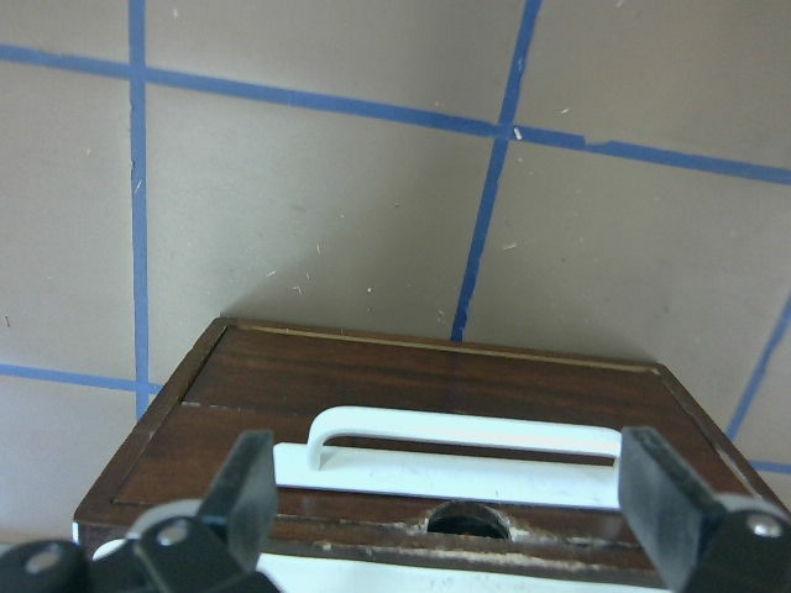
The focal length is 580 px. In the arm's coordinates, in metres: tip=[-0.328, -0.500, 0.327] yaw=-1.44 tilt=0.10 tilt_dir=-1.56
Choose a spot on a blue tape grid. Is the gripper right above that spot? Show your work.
Blue tape grid: at (136, 71)
Going straight down, the gripper lands at: (390, 261)
Error right in the picture ≈ -0.175 m
Error up in the picture ≈ 0.141 m
Picture right, in the arm's axes = (cos(yaw), sin(yaw)) = (cos(-1.44), sin(-1.44)) = (0.130, -0.991)
Picture up, in the arm's axes = (-sin(yaw), cos(yaw)) = (0.991, 0.130)
Move = error right × picture right + error up × picture up = -0.175 × (0.130, -0.991) + 0.141 × (0.991, 0.130) = (0.117, 0.192) m
New position = tip + move = (-0.328, -0.500) + (0.117, 0.192) = (-0.211, -0.308) m
Length of the move = √(0.117² + 0.192²) = 0.225 m
Lined up (within 0.02 m)? 0.225 ≥ 0.02, so no
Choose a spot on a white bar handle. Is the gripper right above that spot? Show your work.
White bar handle: at (344, 420)
Going straight down, the gripper lands at: (390, 261)
Error right in the picture ≈ -0.033 m
Error up in the picture ≈ -0.052 m
Picture right, in the arm's axes = (cos(yaw), sin(yaw)) = (cos(-1.44), sin(-1.44)) = (0.130, -0.991)
Picture up, in the arm's axes = (-sin(yaw), cos(yaw)) = (0.991, 0.130)
Move = error right × picture right + error up × picture up = -0.033 × (0.130, -0.991) + (-0.052) × (0.991, 0.130) = (-0.056, 0.026) m
New position = tip + move = (-0.328, -0.500) + (-0.056, 0.026) = (-0.384, -0.474) m
Length of the move = √((-0.056)² + 0.026²) = 0.062 m
Lined up (within 0.02 m)? 0.062 ≥ 0.02, so no
